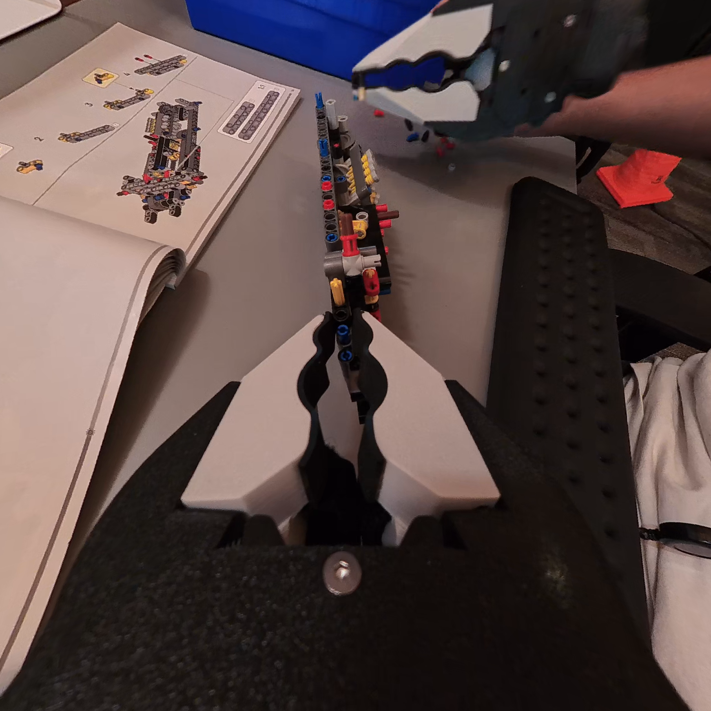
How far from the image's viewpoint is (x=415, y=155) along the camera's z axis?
337 mm

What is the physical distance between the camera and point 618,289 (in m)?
0.35

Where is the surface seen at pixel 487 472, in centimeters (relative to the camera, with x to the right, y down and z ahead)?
(2.9, 2.6, 7.1)

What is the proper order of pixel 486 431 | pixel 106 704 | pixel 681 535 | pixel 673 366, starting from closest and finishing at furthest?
pixel 106 704, pixel 486 431, pixel 681 535, pixel 673 366

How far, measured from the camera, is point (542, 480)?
0.07 m

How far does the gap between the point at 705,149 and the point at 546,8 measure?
0.803ft

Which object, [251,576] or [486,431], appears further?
[486,431]

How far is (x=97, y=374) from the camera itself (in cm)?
15.9

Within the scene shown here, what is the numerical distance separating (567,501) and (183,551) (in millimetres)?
74

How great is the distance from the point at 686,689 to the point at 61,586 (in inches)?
12.88

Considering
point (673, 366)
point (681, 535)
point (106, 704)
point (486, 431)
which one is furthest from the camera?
point (673, 366)

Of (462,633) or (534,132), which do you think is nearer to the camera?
(462,633)

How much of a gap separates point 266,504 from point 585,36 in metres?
0.27

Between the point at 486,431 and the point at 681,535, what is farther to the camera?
the point at 681,535

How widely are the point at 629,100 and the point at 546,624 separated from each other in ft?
1.41

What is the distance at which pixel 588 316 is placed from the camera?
26.1cm

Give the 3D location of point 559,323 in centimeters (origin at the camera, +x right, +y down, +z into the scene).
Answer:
(15.8, -2.5, 25.1)

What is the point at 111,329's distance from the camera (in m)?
0.17

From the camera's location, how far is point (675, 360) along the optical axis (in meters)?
0.31

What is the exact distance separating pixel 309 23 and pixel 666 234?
2.24m

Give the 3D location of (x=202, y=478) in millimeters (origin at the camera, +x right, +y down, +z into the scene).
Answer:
(-33, 26, 67)

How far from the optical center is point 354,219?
194 millimetres

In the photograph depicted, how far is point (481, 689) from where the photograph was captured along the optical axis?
40mm
